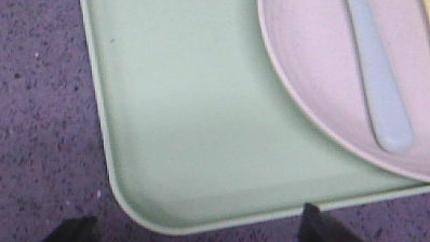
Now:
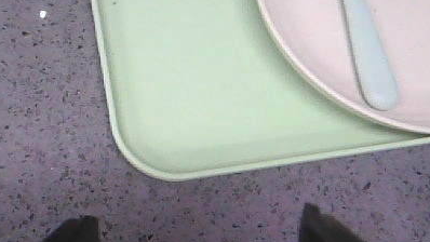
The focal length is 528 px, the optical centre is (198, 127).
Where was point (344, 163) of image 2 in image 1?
[354, 209]
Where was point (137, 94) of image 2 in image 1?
[138, 140]
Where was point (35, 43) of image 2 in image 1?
[30, 87]
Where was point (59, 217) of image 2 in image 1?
out of view
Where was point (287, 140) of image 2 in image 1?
[295, 187]
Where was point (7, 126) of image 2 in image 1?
[1, 179]
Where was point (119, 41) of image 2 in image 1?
[118, 82]
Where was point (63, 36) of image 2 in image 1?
[59, 78]
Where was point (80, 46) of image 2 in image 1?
[78, 89]
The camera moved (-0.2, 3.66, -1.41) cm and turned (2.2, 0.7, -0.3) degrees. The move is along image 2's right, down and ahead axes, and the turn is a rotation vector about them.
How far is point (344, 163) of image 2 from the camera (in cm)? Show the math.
Match in image 1: (354, 209)
Lens distortion: small
Corrected for the turn = (354, 209) rotated by (-2.2, -0.7, 0.3) degrees = (348, 230)
Parallax in y = 230 - 163 = 67 px
Pixels from centre = 230 - 127 = 103 px
Depth = (focal length · move down - pixels from centre · move ahead) / parallax = (528 · 3.66 - 103 · (-1.41)) / 67 = (1932.48 - (-145.23)) / 67 = 2077.71 / 67 = 31.0 cm
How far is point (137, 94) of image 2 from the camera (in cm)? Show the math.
Match in image 1: (138, 140)
Lens distortion: small
Corrected for the turn = (138, 140) rotated by (-2.2, -0.7, 0.3) degrees = (131, 160)
Parallax in y = 160 - 94 = 66 px
Pixels from centre = 160 - 127 = 33 px
Depth = (focal length · move down - pixels from centre · move ahead) / parallax = (528 · 3.66 - 33 · (-1.41)) / 66 = (1932.48 - (-46.53)) / 66 = 1979.01 / 66 = 30.0 cm
